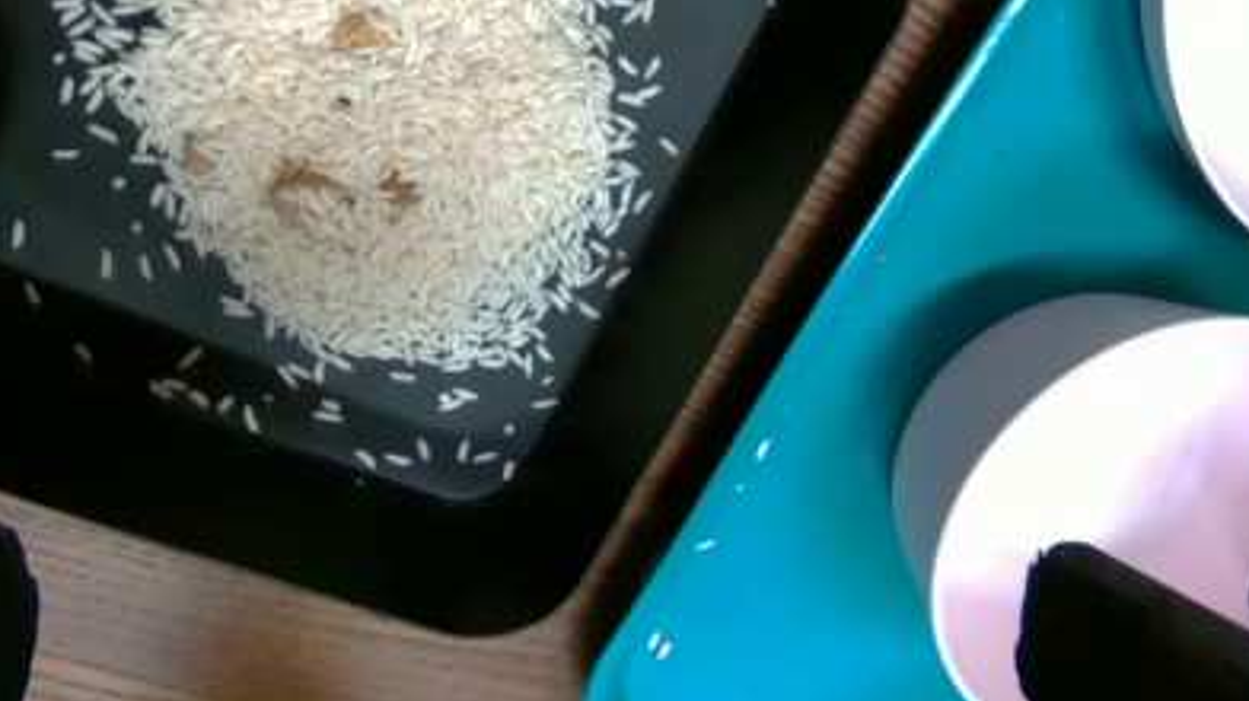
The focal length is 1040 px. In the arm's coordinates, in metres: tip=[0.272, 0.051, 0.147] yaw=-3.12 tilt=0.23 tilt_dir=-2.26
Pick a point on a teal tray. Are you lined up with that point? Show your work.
Teal tray: at (766, 677)
Where the gripper would land: (430, 191)
Gap right in the picture ~ 0.096 m
Gap up in the picture ~ -0.152 m
Picture right, in the arm's axes = (cos(yaw), sin(yaw)) = (cos(-3.12), sin(-3.12)) = (-1.000, -0.022)
Picture up, in the arm's axes = (-sin(yaw), cos(yaw)) = (0.022, -1.000)
Move = gap right * picture right + gap up * picture up = 0.096 * (-1.000, -0.022) + (-0.152) * (0.022, -1.000) = (-0.099, 0.150) m
Target = tip + move = (0.272, 0.051) + (-0.099, 0.150) = (0.173, 0.201) m
Distance to move = sqrt((-0.099)**2 + 0.150**2) = 0.180 m
Lined up (within 0.02 m)? 0.180 >= 0.02, so no
